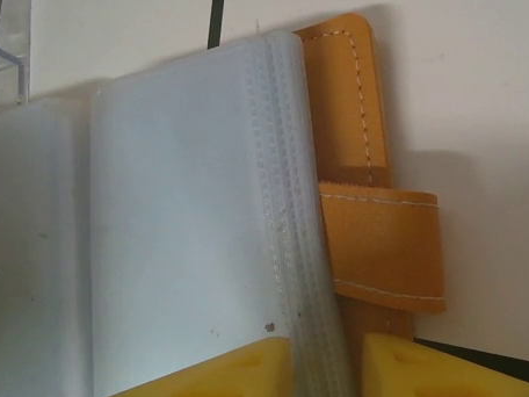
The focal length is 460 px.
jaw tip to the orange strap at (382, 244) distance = 0.03 meters.
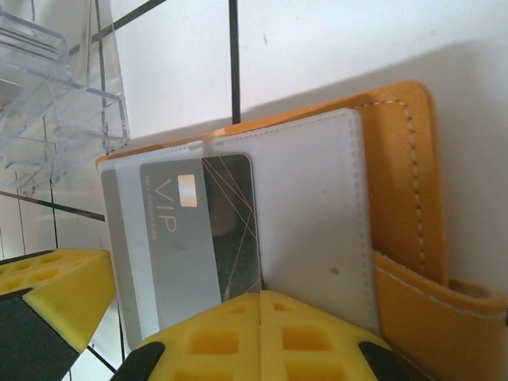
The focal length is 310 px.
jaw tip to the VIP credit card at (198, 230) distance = 0.03 meters.
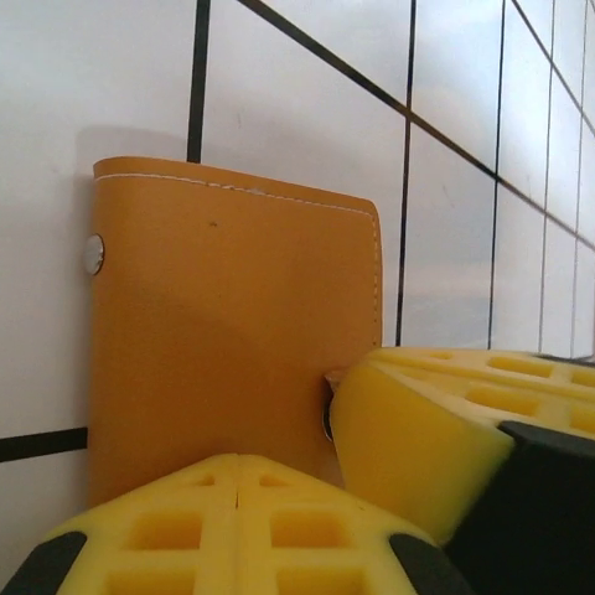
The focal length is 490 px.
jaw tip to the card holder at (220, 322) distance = 0.03 meters.
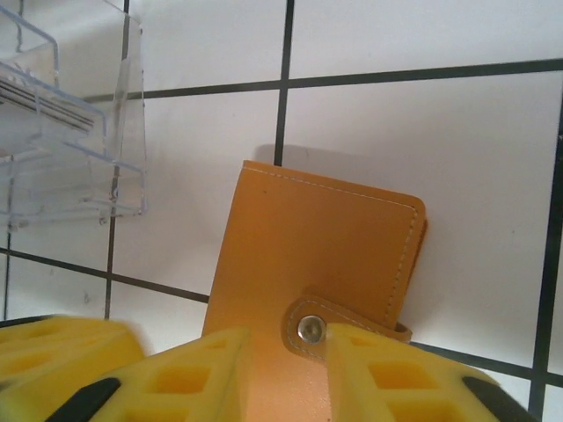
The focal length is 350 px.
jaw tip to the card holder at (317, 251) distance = 0.04 meters.
